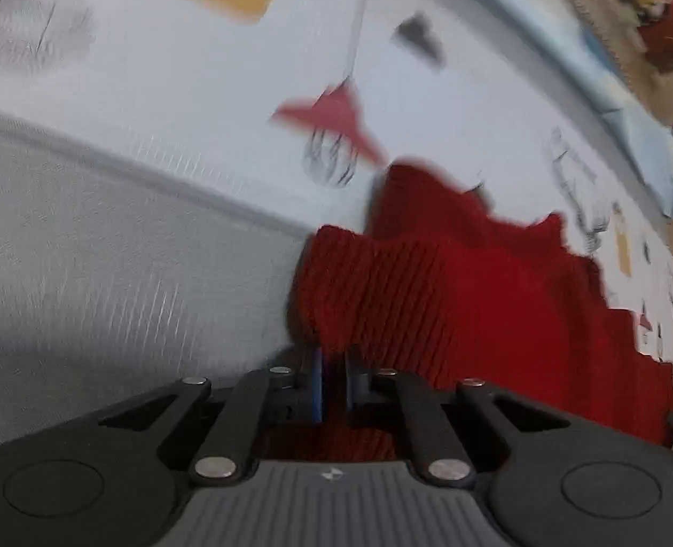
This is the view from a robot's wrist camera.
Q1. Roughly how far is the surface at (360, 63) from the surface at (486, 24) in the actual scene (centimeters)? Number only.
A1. 29.5

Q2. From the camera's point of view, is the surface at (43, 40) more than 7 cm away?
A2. Yep

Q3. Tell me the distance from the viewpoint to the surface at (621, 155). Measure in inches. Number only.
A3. 26.4

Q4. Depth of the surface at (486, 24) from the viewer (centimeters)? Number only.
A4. 42.6

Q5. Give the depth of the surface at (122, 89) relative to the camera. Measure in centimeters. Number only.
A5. 17.0

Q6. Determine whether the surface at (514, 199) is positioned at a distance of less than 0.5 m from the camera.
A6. Yep

